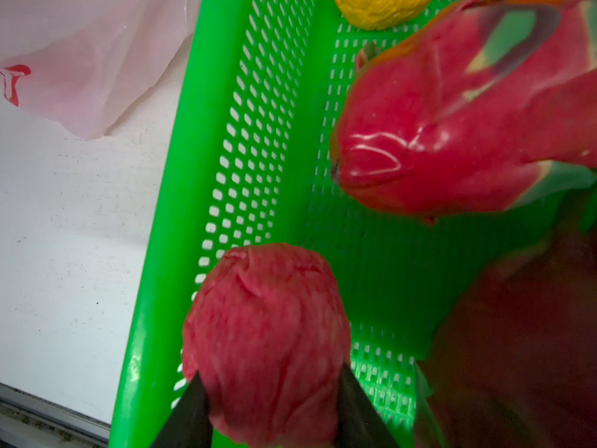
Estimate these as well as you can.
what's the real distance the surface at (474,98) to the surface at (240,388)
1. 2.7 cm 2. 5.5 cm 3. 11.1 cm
3. 11.1 cm

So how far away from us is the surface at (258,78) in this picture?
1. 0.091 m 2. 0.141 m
2. 0.141 m

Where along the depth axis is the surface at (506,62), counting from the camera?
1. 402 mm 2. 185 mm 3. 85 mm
3. 85 mm

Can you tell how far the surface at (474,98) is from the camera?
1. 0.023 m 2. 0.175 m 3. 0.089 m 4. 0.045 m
3. 0.089 m

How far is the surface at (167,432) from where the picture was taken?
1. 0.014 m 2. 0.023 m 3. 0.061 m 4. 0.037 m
3. 0.061 m

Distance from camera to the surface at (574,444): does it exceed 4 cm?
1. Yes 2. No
1. Yes

